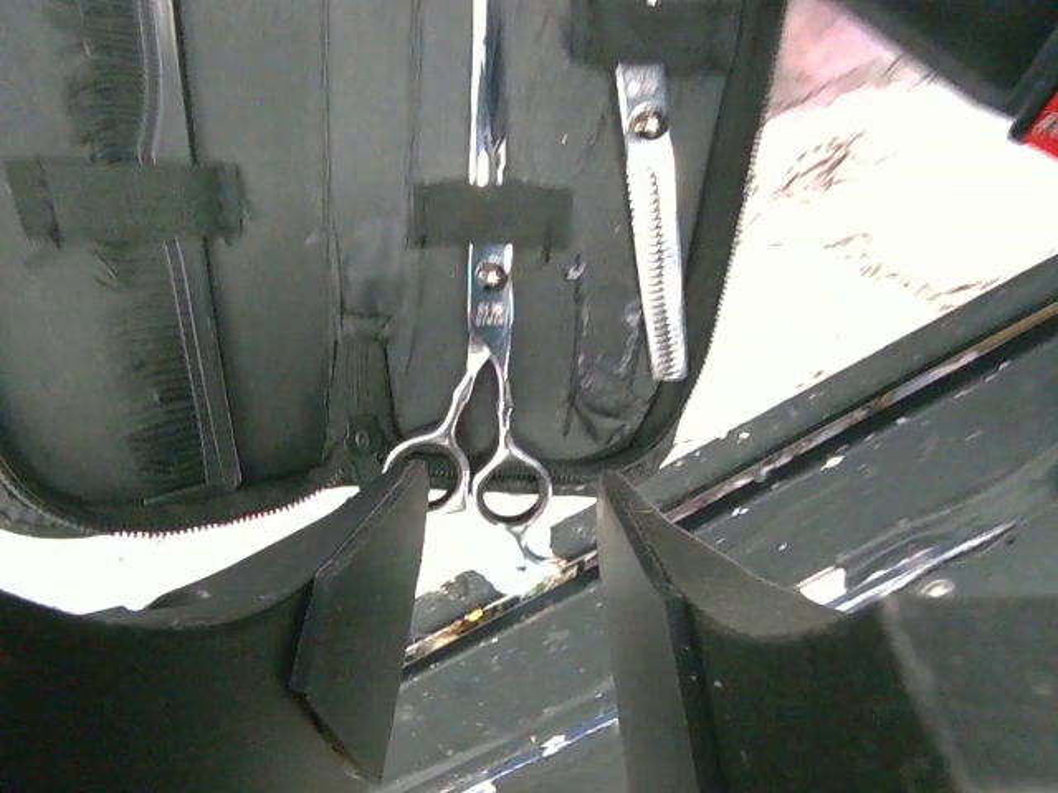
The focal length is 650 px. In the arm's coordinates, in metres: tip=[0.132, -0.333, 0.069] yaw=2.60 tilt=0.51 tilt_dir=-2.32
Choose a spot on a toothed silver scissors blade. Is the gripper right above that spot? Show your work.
Toothed silver scissors blade: at (640, 83)
Spot straight below the gripper: (493, 403)
Offset right in the picture ≈ 0.040 m
Offset up in the picture ≈ 0.087 m
Picture right, in the arm's axes = (cos(yaw), sin(yaw)) = (cos(2.60), sin(2.60)) = (-0.857, 0.516)
Picture up, in the arm's axes = (-sin(yaw), cos(yaw)) = (-0.516, -0.857)
Move = offset right × picture right + offset up × picture up = 0.040 × (-0.857, 0.516) + 0.087 × (-0.516, -0.857) = (-0.079, -0.054) m
Target = tip + move = (0.132, -0.333) + (-0.079, -0.054) = (0.053, -0.387) m
Distance to move = √((-0.079)² + (-0.054)²) = 0.096 m
Lined up (within 0.02 m)? 0.096 ≥ 0.02, so no
